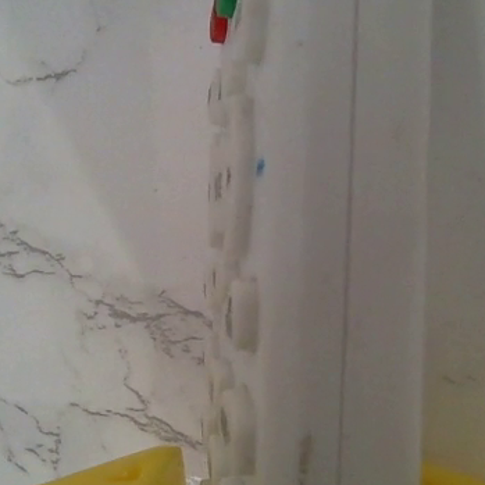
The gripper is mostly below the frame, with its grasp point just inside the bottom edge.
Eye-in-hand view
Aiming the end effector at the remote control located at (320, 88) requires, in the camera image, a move up.
